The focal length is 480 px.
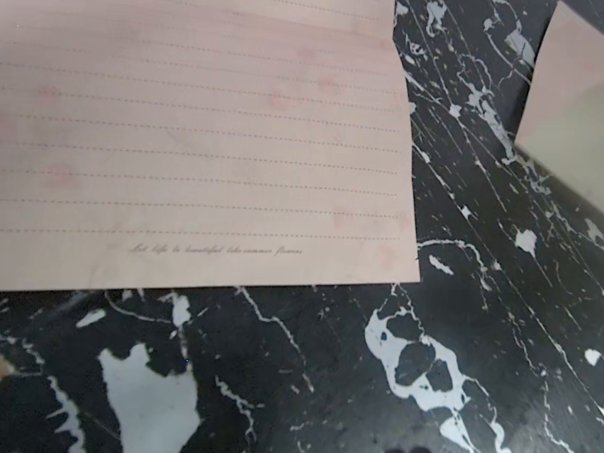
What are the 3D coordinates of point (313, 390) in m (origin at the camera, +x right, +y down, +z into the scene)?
(0.005, 0.048, 0.154)

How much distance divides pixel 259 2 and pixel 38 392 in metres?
0.14

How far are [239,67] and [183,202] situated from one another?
0.175 ft

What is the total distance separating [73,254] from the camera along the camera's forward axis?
15.1cm

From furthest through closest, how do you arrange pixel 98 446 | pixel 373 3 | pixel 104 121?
pixel 373 3
pixel 104 121
pixel 98 446

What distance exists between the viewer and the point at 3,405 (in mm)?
142

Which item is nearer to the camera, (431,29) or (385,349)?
(385,349)

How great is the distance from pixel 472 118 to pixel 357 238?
0.08m

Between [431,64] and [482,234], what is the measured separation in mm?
76

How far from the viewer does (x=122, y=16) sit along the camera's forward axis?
18.0cm

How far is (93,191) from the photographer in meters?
0.16

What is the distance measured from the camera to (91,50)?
6.87 inches

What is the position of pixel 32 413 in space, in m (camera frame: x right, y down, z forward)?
(-0.066, 0.044, 0.143)

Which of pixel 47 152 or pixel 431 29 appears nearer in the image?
pixel 47 152

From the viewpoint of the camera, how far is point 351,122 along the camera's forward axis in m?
0.18

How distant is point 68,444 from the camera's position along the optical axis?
14.2 cm

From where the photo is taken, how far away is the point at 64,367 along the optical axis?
14.7 centimetres
